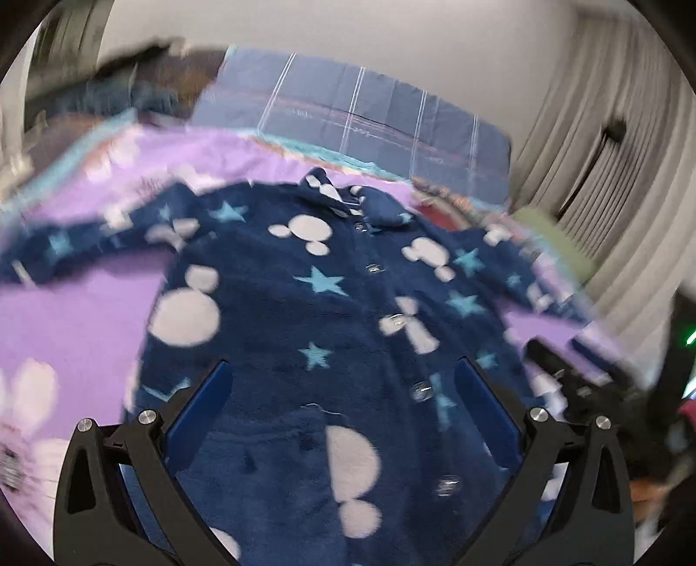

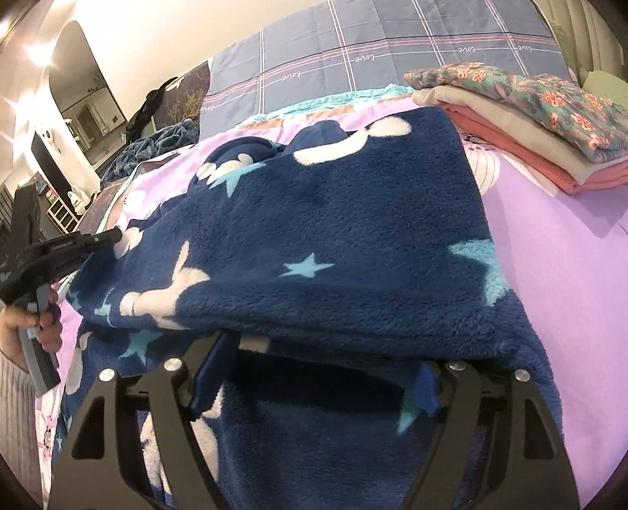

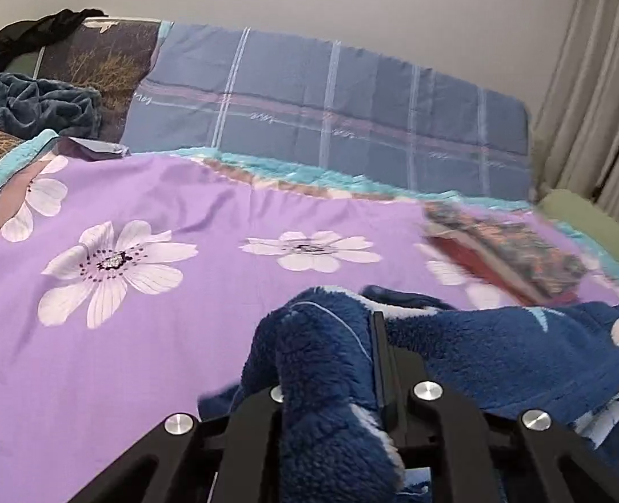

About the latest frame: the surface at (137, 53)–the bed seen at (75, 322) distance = 0.97 metres
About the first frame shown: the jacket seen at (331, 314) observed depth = 0.23 metres
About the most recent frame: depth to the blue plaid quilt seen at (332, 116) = 1.03 metres
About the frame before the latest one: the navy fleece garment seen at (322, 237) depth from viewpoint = 0.12 metres
